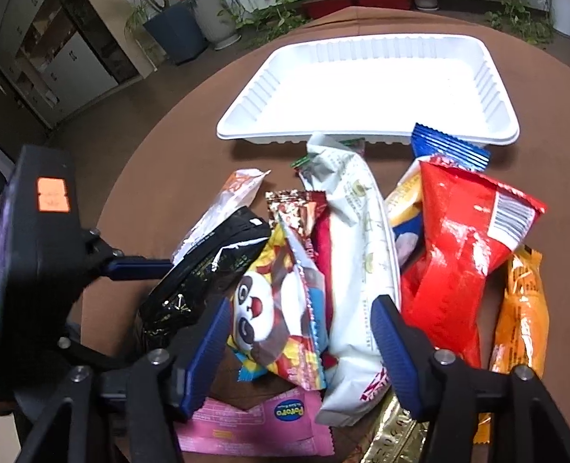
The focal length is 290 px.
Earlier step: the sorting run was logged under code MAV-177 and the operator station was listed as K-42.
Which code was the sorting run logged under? MAV-177
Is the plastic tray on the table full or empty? It is empty.
Can you see whether the long white packet at (356, 258) or the red bag at (455, 249) is farther from the camera? Answer in a sentence. It's the long white packet.
Please compute the straight-line distance between the red bag at (455, 249) and the blue wrapper at (451, 149). Tell me briefly. Roughly 2.9 inches.
Which is closer to where the photo was taken from, the pink packet at (252, 424) or the gold packet at (384, 452)? Tell me briefly. Should be the gold packet.
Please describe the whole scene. A brown table with a curved edge holds a pile of colourful, shiny wrappers and packets, with a white plastic tray behind them. Dark gripper parts reach in from the left and bottom of the view. Plants, pots and a shelving unit can be seen in the background.
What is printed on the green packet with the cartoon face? The packet with the cartoon face is mainly yellow and red, not green.
Measure the gold packet at (384, 452) to the empty white tray at (370, 87), straight line. Tell me briefly. approx 11.6 inches
